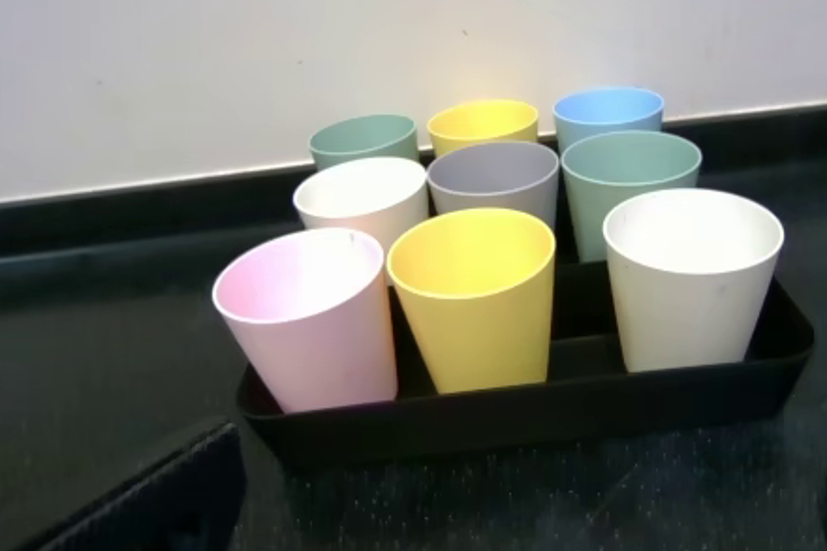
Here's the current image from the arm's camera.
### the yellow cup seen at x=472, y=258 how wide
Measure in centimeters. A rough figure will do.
Maybe 6 cm.

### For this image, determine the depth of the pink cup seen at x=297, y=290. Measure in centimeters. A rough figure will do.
About 29 cm.

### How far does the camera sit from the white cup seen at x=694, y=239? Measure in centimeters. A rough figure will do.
It's roughly 30 cm from the lens.

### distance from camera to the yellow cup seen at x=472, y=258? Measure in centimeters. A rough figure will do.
30 cm.

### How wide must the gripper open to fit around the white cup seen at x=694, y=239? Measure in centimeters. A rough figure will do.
It's about 7 cm across.

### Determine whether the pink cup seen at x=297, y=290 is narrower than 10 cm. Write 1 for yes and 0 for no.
1

